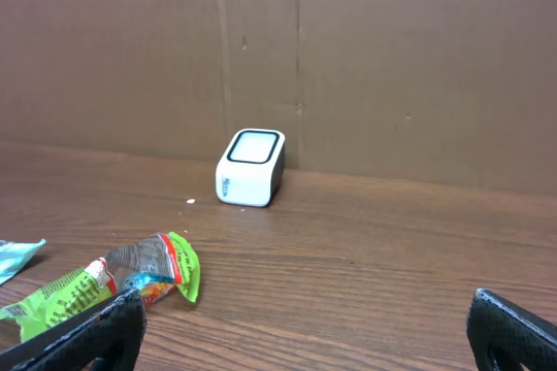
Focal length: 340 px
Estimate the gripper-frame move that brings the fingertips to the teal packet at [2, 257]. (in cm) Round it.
Left 34 cm, down 15 cm, forward 23 cm
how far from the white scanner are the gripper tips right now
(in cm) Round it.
Roughly 43 cm
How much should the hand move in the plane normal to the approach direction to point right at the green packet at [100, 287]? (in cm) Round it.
Left 18 cm, down 13 cm
